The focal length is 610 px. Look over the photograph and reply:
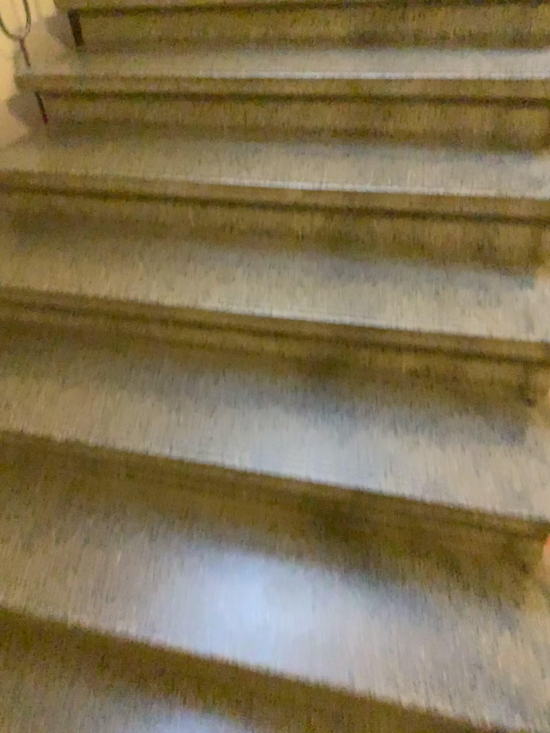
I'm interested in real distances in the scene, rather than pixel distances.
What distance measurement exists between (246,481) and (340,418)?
242 mm

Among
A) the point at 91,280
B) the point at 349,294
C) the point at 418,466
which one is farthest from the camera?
the point at 91,280

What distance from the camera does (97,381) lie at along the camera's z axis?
1.47 metres

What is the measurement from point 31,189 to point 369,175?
987 millimetres

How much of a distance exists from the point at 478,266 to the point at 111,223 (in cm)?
99

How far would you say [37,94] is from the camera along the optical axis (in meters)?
1.91

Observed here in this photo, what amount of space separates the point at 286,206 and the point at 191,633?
1.00m

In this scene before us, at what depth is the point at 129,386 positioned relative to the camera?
56.8 inches

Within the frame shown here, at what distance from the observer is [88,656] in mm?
1258

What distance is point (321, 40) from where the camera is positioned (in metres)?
1.86

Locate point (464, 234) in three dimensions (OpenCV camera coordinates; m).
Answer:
(0.44, -0.29, 1.43)

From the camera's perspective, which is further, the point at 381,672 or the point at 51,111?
the point at 51,111

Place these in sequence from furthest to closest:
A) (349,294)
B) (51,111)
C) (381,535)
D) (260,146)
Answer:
1. (51,111)
2. (260,146)
3. (349,294)
4. (381,535)

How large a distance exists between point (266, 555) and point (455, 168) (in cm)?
102

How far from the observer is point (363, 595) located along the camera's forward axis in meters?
1.16

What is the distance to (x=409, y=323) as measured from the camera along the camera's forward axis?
1277 mm

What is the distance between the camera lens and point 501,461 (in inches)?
46.3

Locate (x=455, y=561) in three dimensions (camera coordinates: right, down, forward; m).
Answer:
(0.36, 0.40, 1.22)

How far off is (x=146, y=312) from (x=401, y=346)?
62 cm

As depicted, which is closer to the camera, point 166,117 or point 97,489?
point 97,489

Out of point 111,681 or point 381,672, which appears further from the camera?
point 111,681

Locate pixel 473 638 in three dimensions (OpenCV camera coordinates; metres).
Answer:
(0.35, 0.50, 1.09)

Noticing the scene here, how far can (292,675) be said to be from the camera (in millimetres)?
1067
